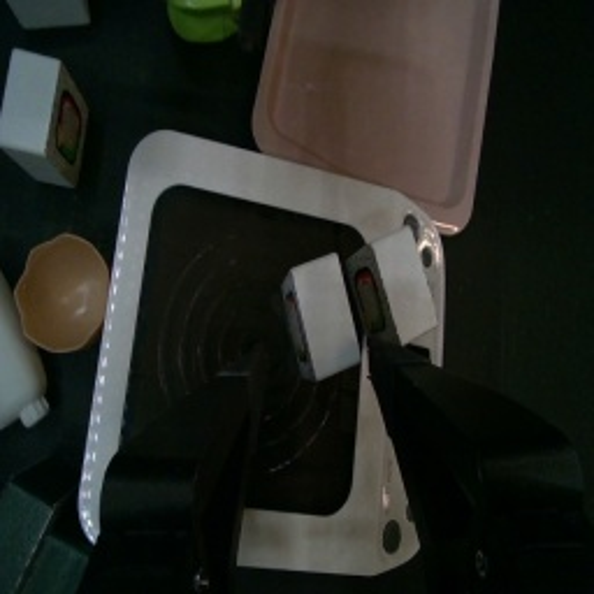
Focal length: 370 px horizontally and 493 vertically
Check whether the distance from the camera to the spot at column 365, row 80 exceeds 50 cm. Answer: nope
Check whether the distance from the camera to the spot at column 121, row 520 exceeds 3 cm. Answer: yep
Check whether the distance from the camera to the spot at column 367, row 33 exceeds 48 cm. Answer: nope
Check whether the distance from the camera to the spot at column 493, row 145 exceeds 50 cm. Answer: nope
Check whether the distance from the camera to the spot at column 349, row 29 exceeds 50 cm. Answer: nope
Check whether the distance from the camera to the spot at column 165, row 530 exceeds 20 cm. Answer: nope
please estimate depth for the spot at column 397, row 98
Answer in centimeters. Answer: 26.0 cm
